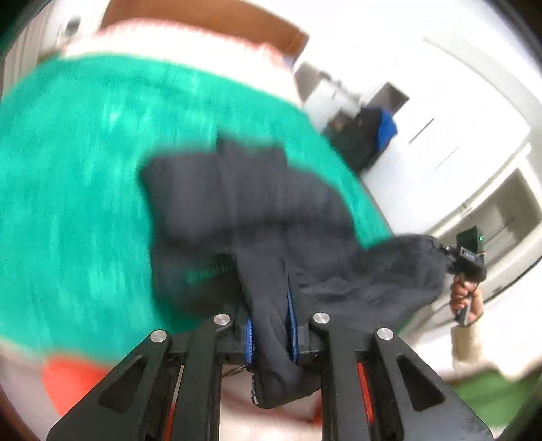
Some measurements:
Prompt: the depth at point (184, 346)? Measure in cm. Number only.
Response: 6.4

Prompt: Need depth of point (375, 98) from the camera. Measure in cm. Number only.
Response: 222.0

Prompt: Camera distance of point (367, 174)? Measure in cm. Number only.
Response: 239.1

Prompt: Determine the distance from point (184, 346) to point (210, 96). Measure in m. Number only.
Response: 0.785

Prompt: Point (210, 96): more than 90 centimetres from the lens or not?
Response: No

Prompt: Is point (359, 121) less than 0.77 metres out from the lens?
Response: No

